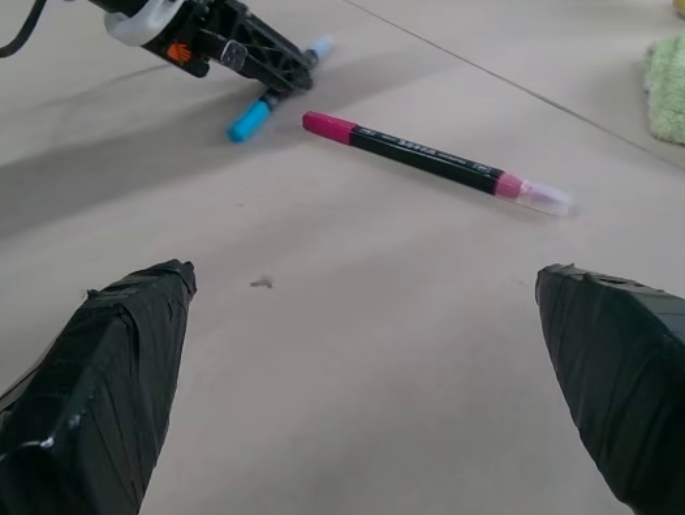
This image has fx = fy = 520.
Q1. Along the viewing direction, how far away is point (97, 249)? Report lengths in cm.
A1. 21.0 cm.

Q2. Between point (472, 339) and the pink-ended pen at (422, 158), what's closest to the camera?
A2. Point (472, 339), by the look of it.

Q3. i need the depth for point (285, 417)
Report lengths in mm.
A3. 151 mm.

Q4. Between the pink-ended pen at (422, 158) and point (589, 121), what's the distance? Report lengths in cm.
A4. Approximately 10.1 cm.

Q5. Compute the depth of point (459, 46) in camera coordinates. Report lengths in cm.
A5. It's roughly 35.5 cm from the lens.

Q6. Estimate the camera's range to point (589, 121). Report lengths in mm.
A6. Approximately 278 mm.

